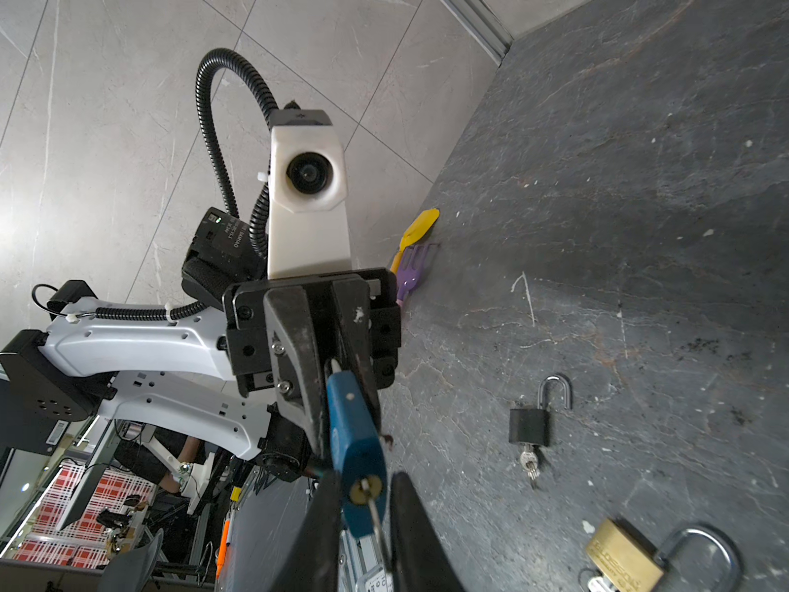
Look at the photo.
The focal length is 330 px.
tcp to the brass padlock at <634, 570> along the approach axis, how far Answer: 4.5cm
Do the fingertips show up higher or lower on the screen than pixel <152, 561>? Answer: higher
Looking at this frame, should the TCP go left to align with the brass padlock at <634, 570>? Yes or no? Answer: no
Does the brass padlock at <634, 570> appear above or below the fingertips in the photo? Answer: below
